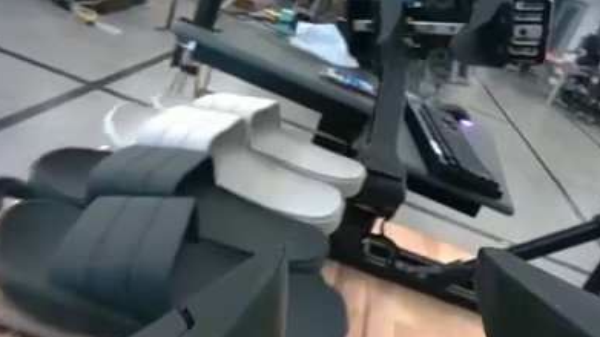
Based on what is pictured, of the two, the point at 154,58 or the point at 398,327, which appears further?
the point at 154,58

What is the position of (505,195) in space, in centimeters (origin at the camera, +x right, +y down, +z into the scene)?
(39.4, 5.1, 92.3)

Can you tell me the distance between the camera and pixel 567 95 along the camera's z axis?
171.18 inches

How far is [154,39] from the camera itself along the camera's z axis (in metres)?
3.536

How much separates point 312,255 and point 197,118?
0.594 feet

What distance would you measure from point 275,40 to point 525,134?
135.36 inches

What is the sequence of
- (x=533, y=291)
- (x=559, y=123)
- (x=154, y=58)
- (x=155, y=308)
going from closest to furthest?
(x=533, y=291) → (x=155, y=308) → (x=154, y=58) → (x=559, y=123)

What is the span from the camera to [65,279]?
29.9 cm

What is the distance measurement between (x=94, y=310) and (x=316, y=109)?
0.668m

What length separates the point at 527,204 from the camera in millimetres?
2949

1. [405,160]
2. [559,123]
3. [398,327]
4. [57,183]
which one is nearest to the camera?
[57,183]

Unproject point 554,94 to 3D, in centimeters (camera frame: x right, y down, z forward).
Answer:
(234.1, -68.5, 440.0)

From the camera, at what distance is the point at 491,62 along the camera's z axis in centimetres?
41.5

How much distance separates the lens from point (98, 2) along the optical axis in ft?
11.613

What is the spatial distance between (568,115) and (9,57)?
173.18 inches

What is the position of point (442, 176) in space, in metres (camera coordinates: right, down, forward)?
(0.267, 0.016, 0.910)

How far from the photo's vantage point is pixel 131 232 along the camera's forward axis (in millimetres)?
316

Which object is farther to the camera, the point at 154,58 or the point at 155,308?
the point at 154,58

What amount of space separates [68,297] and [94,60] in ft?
9.500

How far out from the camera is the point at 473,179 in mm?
903

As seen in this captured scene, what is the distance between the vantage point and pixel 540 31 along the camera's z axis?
414 millimetres

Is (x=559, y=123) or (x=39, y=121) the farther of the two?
(x=559, y=123)

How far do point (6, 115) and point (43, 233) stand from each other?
7.017 feet
